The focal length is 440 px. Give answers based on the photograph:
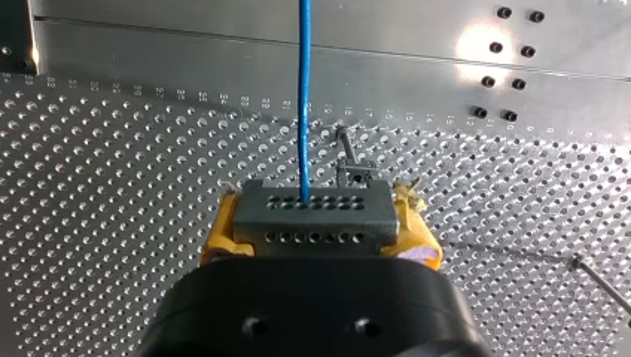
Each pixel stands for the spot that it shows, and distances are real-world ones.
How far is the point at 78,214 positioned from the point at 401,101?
0.352m

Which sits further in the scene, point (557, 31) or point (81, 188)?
point (81, 188)

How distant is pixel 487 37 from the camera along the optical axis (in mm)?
408

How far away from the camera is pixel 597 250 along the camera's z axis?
0.494 metres

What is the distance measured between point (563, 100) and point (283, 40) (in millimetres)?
274

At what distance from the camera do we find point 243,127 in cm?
43.7

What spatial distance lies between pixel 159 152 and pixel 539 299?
1.484 feet

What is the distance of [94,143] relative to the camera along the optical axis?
17.34 inches

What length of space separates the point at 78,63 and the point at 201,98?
11.5 cm

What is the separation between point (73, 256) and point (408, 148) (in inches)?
14.86

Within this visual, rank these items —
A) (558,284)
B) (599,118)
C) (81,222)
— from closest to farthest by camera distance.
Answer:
(599,118)
(81,222)
(558,284)

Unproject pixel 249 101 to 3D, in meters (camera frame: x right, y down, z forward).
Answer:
(-0.062, -0.079, 0.427)

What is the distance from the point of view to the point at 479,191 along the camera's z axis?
46.5 centimetres

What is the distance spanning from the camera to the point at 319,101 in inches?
16.87

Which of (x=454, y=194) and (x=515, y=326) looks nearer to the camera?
(x=454, y=194)

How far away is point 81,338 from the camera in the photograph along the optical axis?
0.528 metres

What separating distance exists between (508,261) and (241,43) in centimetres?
36.5

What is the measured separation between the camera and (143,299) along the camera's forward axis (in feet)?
1.671

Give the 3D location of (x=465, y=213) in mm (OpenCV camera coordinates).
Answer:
(161, 32, 475)

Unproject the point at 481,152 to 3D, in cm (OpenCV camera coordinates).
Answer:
(16.9, -3.2, 45.0)

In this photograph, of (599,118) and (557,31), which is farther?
(599,118)

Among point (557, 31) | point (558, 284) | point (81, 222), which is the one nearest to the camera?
point (557, 31)

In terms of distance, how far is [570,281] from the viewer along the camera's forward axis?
1.670 feet
